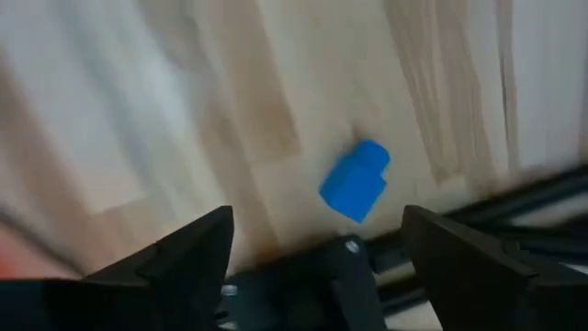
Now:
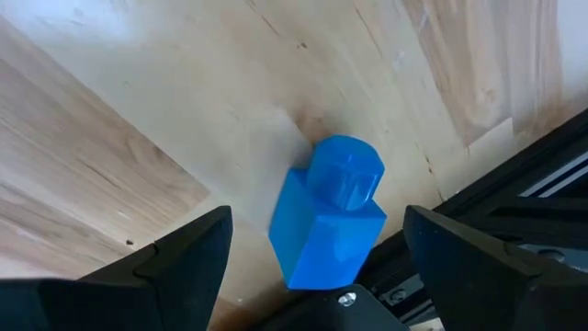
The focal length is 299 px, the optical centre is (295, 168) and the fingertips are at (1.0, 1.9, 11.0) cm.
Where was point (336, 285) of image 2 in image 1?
[353, 215]
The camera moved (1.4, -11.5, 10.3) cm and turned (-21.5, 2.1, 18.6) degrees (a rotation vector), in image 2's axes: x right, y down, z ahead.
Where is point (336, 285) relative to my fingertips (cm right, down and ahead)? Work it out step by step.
In image 1: (353, 215)
Lens distortion: small
With the camera's turn undone = (353, 215) rotated by (21.5, -2.1, -18.6) degrees = (337, 84)
Shift in y = 84 - 285 = -201 px
Pixels from centre = 84 - 168 = -84 px
Depth = (focal length * move down - pixels from centre * move ahead) / shift = (299 * (-11.5) - (-84) * 10.3) / (-201) = (-3438.5 - (-865.2)) / (-201) = -2573.3 / (-201) = 12.8 cm
Right of the camera = (x - centre x) * depth / focal length = (336 - 295) * 12.8 / 299 = 1.8 cm
Down from the camera = (y - centre y) * depth / focal length = (285 - 168) * 12.8 / 299 = 5.0 cm
From the fingertips = (right, down, depth) - fingertips = (1.8, 5.0, 12.8) - (1.0, 1.9, 11.0) = (0.8, 3.1, 1.8) cm
Is that point where the fingertips would close? no
